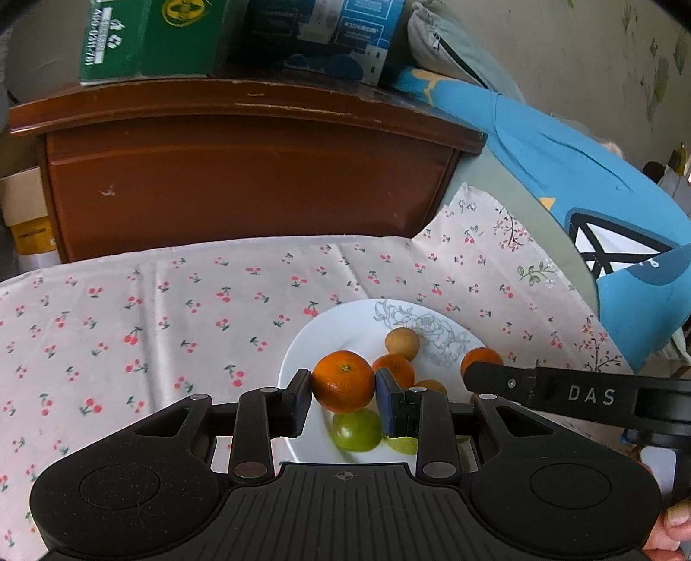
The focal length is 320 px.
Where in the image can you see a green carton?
[143,39]

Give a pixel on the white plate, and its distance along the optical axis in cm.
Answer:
(345, 327), 25.9 cm

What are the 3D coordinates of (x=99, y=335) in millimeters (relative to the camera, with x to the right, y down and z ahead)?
(-191, 28, 194)

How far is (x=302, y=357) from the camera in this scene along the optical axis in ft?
0.735

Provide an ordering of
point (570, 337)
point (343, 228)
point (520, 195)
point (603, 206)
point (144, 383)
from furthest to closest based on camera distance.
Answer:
point (343, 228), point (520, 195), point (570, 337), point (603, 206), point (144, 383)

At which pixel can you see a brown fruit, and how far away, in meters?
(401, 342), 0.242 meters

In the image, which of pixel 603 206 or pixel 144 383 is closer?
pixel 144 383

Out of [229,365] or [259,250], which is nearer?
[229,365]

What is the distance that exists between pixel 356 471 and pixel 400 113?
0.295m

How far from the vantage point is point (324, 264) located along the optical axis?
0.326 m

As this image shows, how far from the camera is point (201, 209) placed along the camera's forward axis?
0.271 meters

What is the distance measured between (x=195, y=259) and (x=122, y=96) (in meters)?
0.165

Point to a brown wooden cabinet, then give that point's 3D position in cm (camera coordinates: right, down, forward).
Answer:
(242,172), at (-9.3, -11.3, 26.3)

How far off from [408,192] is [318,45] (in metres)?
0.276

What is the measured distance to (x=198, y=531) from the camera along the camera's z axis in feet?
0.131

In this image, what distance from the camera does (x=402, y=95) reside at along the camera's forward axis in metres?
0.387

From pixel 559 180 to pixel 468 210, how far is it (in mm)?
120

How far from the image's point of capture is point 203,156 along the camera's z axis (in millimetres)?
234

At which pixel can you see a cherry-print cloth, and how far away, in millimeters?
[129, 324], 211 millimeters

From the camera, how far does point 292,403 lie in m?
0.106

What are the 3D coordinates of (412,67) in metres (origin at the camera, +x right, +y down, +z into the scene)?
(0.113, -0.396, 0.440)

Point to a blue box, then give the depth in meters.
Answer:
(319, 30), 0.352 meters

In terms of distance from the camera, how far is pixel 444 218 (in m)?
0.379
